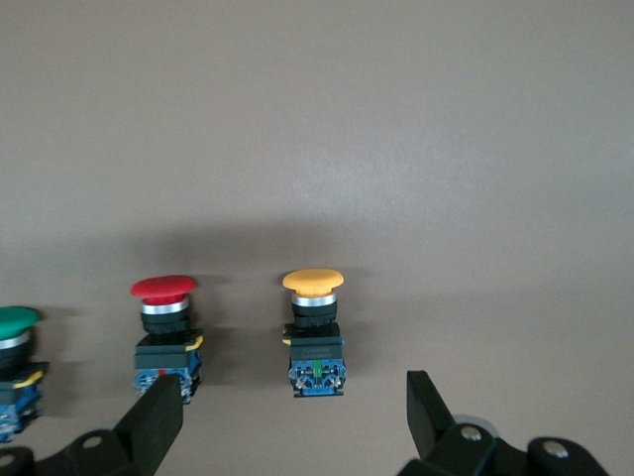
The estimated depth of the red-capped button at (163, 290) from the camera is 24.0 centimeters.
Distance from the fingertips to the green-capped button at (16, 319): 20.2 centimeters.
The yellow button at (318, 282) is positioned to the gripper's right.
The sideways and vertical offset from the gripper's axis to the red-capped button at (163, 290) is 8.6 centimeters left and 1.9 centimeters up.
The approach-axis offset between the TCP and the yellow button at (318, 282) is 8.5 centimeters.
To line the gripper up with the yellow button at (318, 282) in its own frame, it must move 2.3 centimeters up.
